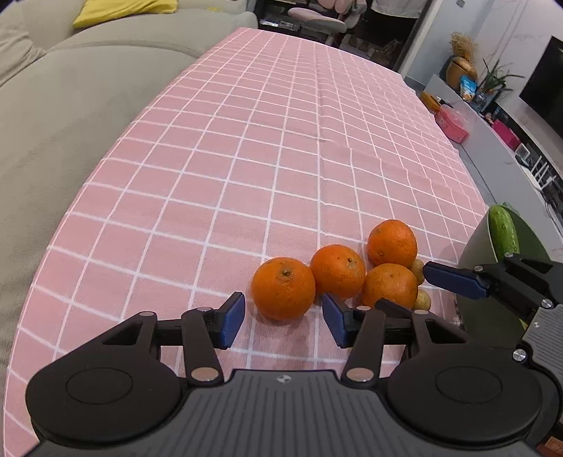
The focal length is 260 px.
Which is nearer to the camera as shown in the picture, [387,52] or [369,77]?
[369,77]

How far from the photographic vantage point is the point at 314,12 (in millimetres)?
1624

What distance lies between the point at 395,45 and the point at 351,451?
3702mm

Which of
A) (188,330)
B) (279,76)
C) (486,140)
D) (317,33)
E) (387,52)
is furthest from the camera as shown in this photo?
(387,52)

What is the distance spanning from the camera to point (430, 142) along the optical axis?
452 mm

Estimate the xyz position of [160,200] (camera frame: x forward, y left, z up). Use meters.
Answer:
(0.218, 0.108, 0.026)

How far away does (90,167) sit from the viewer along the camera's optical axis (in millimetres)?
230

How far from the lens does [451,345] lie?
0.06 m

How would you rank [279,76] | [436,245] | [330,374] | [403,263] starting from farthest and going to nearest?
[279,76] > [436,245] > [403,263] > [330,374]

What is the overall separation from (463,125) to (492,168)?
0.47 m

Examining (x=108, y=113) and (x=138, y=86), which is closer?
(x=108, y=113)

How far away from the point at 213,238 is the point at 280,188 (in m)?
0.09

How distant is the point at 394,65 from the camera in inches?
94.47

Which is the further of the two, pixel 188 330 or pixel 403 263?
pixel 403 263

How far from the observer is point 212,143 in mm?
279

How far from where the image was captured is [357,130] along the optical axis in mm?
381

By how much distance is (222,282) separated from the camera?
0.619 feet

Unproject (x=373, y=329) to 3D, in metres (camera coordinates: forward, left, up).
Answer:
(0.083, -0.032, -0.035)

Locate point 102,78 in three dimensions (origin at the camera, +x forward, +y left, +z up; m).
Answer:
(0.336, 0.325, 0.275)

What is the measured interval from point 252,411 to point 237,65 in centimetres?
54.8

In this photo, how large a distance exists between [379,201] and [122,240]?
0.876 ft

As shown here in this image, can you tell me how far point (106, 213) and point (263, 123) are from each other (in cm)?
22.3

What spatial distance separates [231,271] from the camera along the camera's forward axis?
19.5 centimetres
